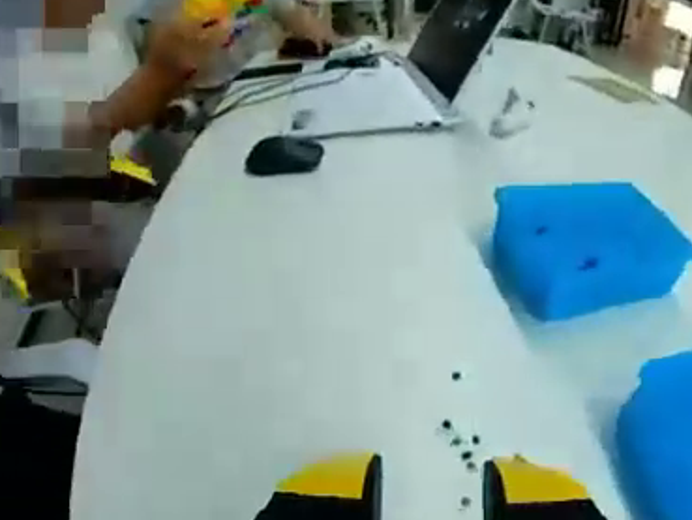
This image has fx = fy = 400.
| dist the spot at pixel column 377, row 173 to the spot at pixel column 494, row 181 (cm) | 13.6 |
| further back: the spot at pixel column 137, row 376 or the spot at pixel column 265, row 462 | spot at pixel column 137, row 376 |
| 3D dist the spot at pixel column 402, row 400 to the spot at pixel column 265, row 462 (cm) | 9.5 |
| the spot at pixel column 368, row 408 observed depth (cm) | 23.5 |
